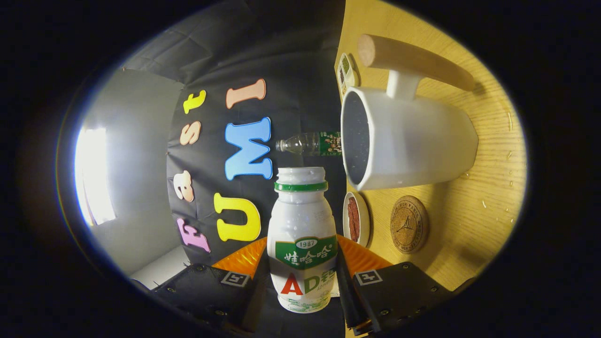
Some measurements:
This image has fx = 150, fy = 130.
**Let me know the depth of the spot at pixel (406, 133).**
72mm

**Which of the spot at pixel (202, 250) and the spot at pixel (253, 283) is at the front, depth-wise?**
The spot at pixel (253, 283)

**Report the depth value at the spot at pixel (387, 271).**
63mm

